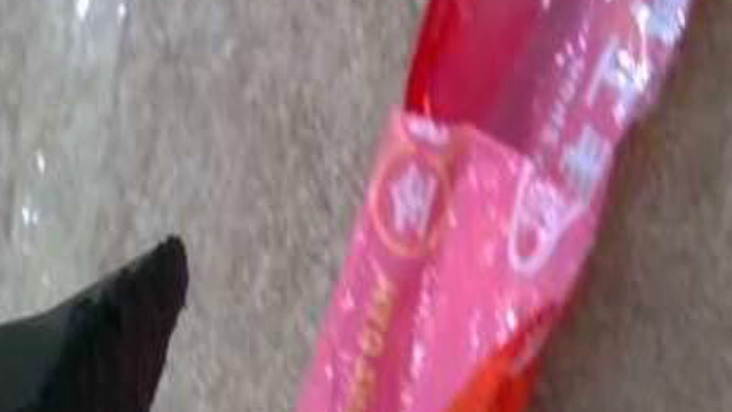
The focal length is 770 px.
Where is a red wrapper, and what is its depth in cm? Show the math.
Position in the image: (502, 220)
Edges: (372, 177), (590, 249)
Apparent span = sqrt((590 - 372)**2 + (249 - 177)**2) = 230 px
Actual span ~ 4.6 cm
Distance from the camera = focal length * actual span / apparent span = 770 * 4.6 / 230 = 15.4 cm
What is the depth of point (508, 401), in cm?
14.8
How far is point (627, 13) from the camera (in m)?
0.15
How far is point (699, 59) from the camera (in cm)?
15.5
